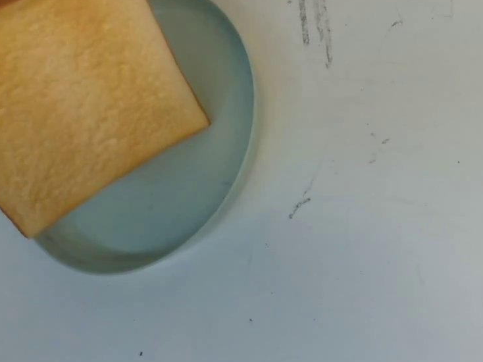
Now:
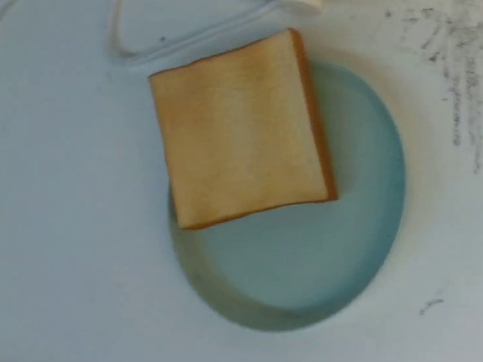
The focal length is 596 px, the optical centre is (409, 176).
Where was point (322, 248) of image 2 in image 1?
[180, 175]
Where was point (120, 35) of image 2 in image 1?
out of view
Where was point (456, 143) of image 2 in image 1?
[306, 41]
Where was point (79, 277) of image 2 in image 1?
out of view
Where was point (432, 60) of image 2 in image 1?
out of view
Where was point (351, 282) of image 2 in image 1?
[213, 201]
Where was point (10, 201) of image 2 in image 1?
out of view
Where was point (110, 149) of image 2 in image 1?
out of view
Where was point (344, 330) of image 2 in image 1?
[213, 255]
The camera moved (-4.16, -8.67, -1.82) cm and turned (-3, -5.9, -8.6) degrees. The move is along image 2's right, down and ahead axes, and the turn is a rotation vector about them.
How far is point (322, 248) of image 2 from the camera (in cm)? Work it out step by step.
Same point in image 1: (180, 175)
Lens distortion: small
Corrected for the turn = (180, 175) rotated by (3, 5.9, 8.6) degrees = (252, 116)
Parallax in y = 116 - 248 = -132 px
Pixels from centre = 116 - 176 = -60 px
Depth = (focal length × move down - pixels from centre × move ahead) / parallax = (596 × (-8.67) - (-60) × (-1.82)) / (-132) = (-5167.32 - 109.2) / (-132) = -5276.52 / (-132) = 40.0 cm
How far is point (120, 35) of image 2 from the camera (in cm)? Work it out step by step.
Same point in image 1: out of view, so can't triangulate
Depth by eye ≈ 52.3 cm
